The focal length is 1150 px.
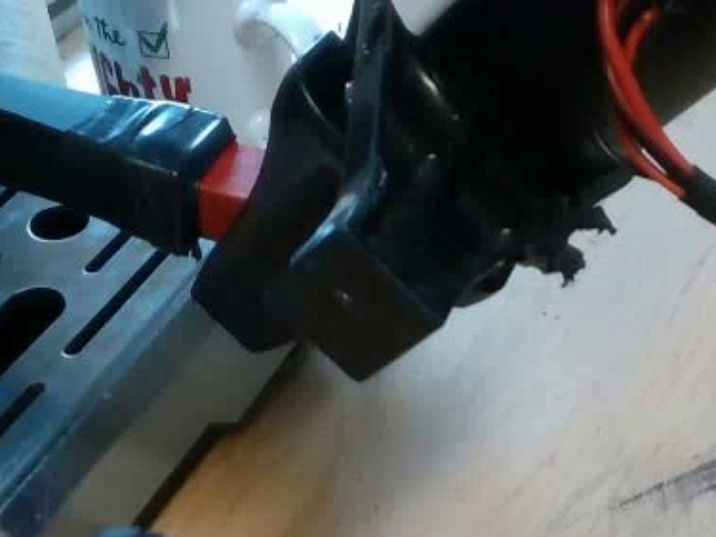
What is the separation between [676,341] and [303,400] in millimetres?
141

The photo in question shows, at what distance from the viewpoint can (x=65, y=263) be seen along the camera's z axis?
0.38m

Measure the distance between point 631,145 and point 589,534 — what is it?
20.4 centimetres

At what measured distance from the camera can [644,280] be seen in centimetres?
45.0

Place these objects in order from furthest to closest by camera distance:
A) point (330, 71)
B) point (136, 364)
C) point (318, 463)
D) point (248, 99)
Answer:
point (248, 99) → point (318, 463) → point (136, 364) → point (330, 71)

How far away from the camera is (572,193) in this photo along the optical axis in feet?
0.68

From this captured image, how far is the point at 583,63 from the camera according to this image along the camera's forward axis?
19.1cm

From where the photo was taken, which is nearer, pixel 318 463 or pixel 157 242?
pixel 157 242

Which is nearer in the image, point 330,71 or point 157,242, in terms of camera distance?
point 330,71

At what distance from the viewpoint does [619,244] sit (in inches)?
18.40

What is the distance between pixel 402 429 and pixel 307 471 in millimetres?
36

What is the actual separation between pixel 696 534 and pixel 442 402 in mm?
99

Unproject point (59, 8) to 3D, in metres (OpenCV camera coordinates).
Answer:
(-0.146, -0.127, 0.603)

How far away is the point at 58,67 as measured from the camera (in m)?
0.55

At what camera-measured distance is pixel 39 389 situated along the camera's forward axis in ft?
1.12

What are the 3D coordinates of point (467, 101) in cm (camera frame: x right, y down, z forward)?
(1.8, -2.7, 18.9)

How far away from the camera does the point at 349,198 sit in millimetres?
166

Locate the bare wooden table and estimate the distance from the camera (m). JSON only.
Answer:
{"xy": [608, 492], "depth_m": 0.372}
